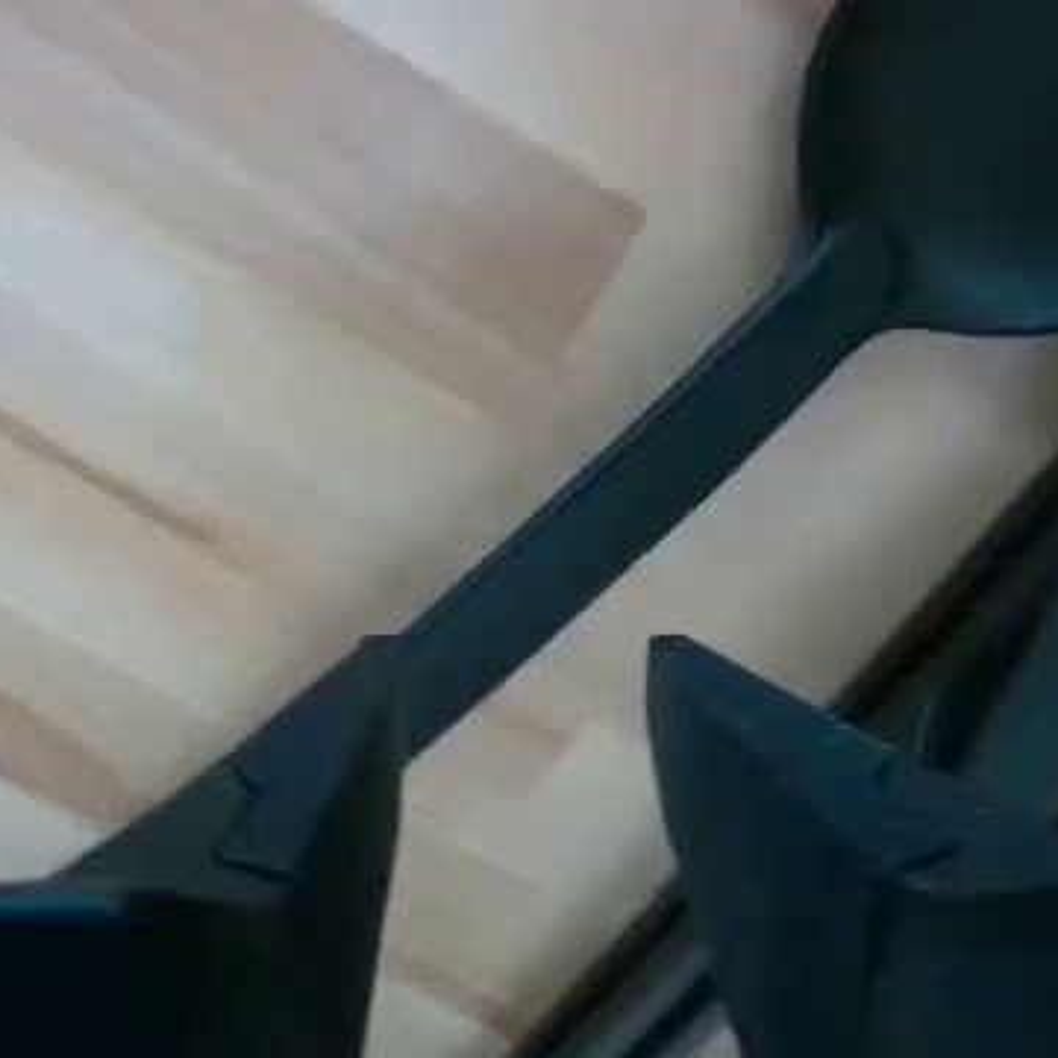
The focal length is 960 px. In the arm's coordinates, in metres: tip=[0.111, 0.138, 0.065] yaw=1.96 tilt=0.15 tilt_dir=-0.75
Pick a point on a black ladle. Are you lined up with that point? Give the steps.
Black ladle: at (1047, 148)
Going straight down, the gripper lands at: (566, 488)
Error right in the image ~ 0.064 m
Error up in the image ~ 0.055 m
Image right, in the arm's axes = (cos(yaw), sin(yaw)) = (cos(1.96), sin(1.96)) = (-0.379, 0.925)
Image up, in the arm's axes = (-sin(yaw), cos(yaw)) = (-0.925, -0.379)
Move = error right * image right + error up * image up = 0.064 * (-0.379, 0.925) + 0.055 * (-0.925, -0.379) = (-0.075, 0.038) m
Target = tip + move = (0.111, 0.138) + (-0.075, 0.038) = (0.036, 0.176) m
Length of the move = sqrt((-0.075)**2 + 0.038**2) = 0.084 m
Lined up (within 0.02 m)? 0.084 >= 0.02, so no
